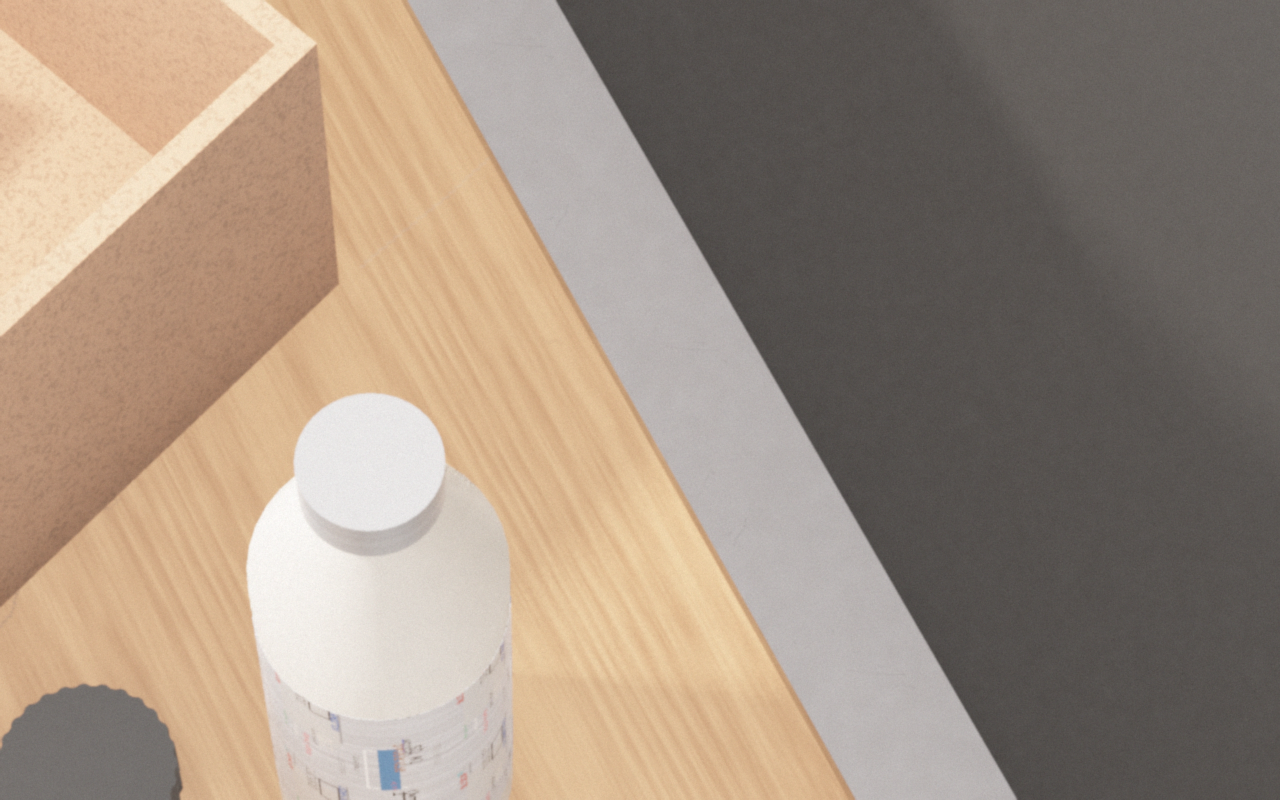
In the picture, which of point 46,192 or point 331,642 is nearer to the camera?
point 331,642

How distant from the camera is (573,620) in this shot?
103.5cm

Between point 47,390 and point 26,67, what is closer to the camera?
point 47,390

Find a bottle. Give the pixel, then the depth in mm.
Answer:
(383,615), 880 mm

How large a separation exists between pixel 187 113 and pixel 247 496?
0.308 ft

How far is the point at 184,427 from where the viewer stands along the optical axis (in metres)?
1.05

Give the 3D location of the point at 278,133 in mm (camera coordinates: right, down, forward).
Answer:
(-82, -61, 980)

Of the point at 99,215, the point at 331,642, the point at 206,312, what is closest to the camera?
the point at 331,642

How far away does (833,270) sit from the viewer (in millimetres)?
1621

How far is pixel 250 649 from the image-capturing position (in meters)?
1.03

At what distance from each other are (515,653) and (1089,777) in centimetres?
59.6

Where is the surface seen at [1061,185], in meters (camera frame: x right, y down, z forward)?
(0.131, -0.067, 1.340)

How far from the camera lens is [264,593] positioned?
896mm

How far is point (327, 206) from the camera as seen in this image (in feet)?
3.39

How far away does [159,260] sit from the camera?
973mm

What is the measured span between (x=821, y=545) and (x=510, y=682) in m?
0.79

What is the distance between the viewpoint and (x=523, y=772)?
1.02 meters

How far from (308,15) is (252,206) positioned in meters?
0.12
